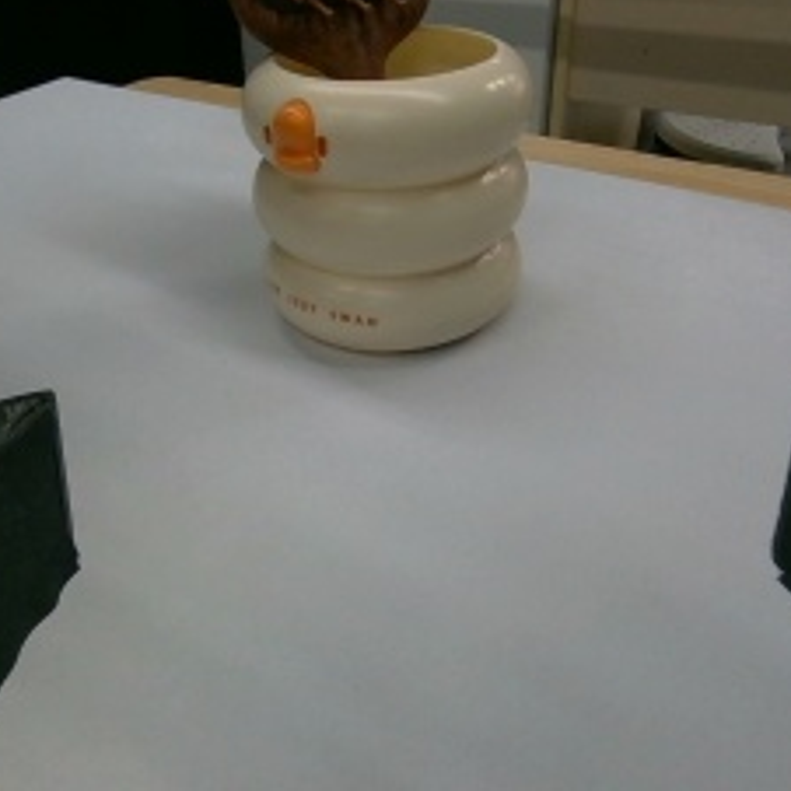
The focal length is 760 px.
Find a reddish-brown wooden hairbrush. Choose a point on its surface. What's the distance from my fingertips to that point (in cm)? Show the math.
Where the fingertips would meet: at (412, 414), depth ≈ 11.2 cm
Reddish-brown wooden hairbrush: at (330, 5), depth ≈ 25.8 cm
Forward = object depth - fingertip depth = 25.8 - 11.2 = 14.6 cm
Right of the fingertips ≈ -1.6 cm
Down from the fingertips ≈ -13.1 cm
Straight-line distance = √(forward² + right² + down²) = √(14.6² + (-1.6)² + (-13.1)²) = 19.7 cm
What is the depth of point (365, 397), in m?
0.269
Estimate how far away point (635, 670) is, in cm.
17.9
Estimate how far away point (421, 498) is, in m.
0.228
